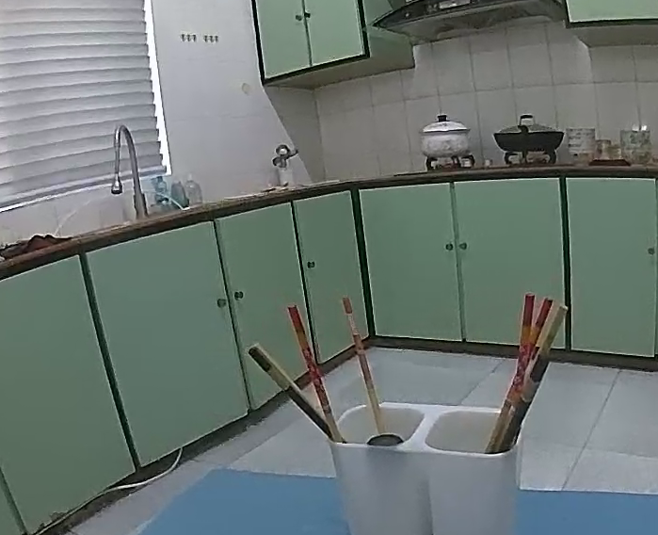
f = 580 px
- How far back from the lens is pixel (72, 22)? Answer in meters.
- about 2.027 meters
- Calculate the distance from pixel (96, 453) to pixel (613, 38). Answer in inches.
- about 96.2 inches
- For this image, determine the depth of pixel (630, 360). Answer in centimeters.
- about 198.4 centimeters
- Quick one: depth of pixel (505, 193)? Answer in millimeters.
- about 2169 millimeters
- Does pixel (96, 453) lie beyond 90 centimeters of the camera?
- yep
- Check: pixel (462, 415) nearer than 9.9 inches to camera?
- nope
